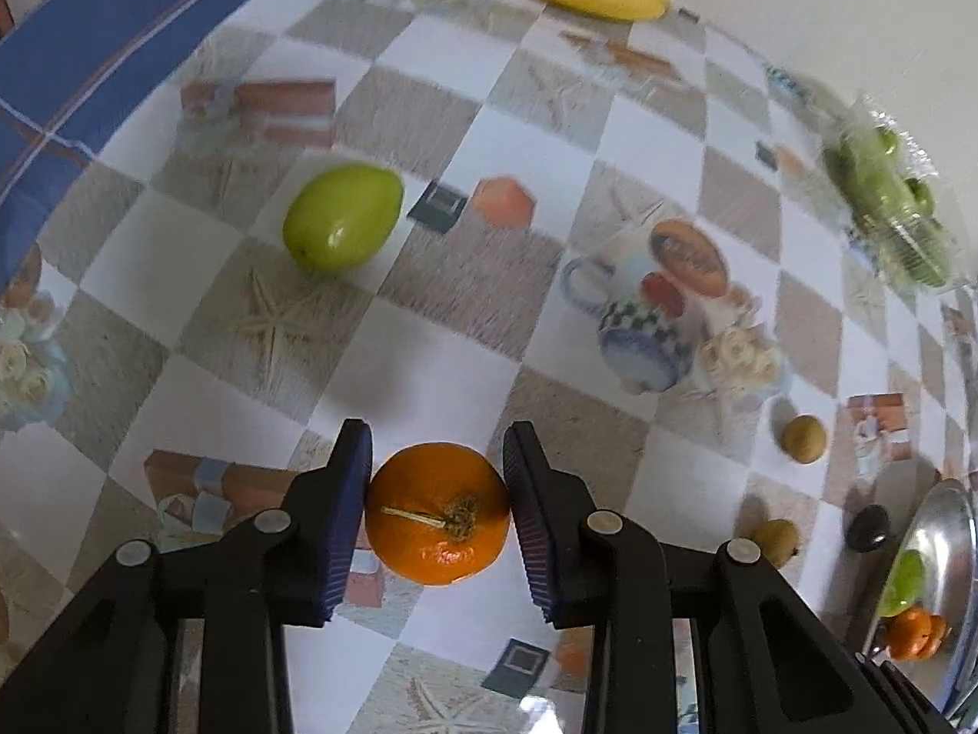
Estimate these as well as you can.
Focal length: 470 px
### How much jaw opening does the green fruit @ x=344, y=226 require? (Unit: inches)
1.6 inches

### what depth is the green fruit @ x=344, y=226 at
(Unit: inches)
6.7 inches

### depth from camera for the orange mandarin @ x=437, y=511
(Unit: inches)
3.8 inches

